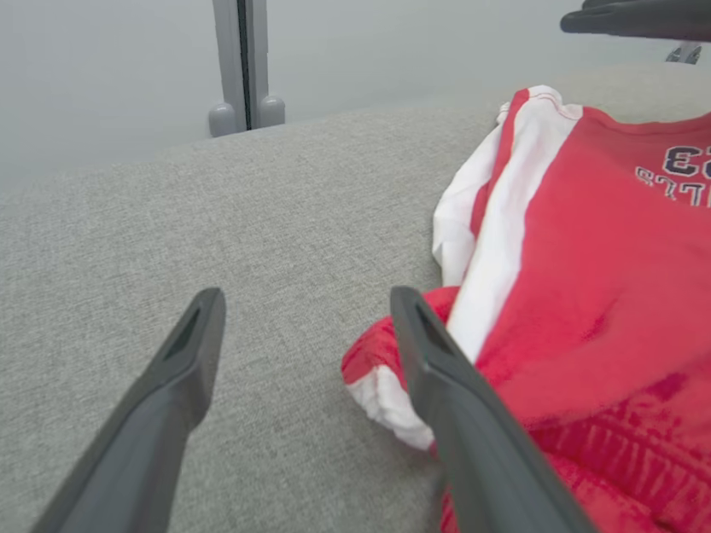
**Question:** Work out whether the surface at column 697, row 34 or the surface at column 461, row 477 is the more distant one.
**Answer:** the surface at column 697, row 34

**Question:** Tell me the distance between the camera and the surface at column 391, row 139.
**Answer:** 286 mm

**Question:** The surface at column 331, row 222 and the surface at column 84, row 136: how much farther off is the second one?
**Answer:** 283 mm

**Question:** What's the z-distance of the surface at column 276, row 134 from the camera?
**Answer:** 287 mm

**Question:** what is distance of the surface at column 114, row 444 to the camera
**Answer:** 61 mm

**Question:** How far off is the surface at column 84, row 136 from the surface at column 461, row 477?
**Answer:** 590 mm

